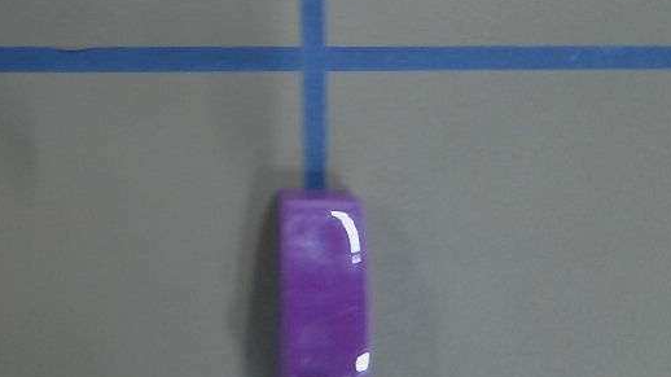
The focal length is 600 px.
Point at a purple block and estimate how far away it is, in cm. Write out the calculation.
Position in the image: (324, 332)
Endpoints: (281, 303), (365, 302)
Size in pixels = √((365 − 281)² + (303 − 302)²) = 84 px
Actual size ≈ 3.1 cm
Distance = focal length × actual size ÷ size in pixels = 600 × 3.1 ÷ 84 = 22.1 cm
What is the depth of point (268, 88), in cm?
25.8
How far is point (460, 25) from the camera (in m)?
0.265
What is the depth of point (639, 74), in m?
0.271
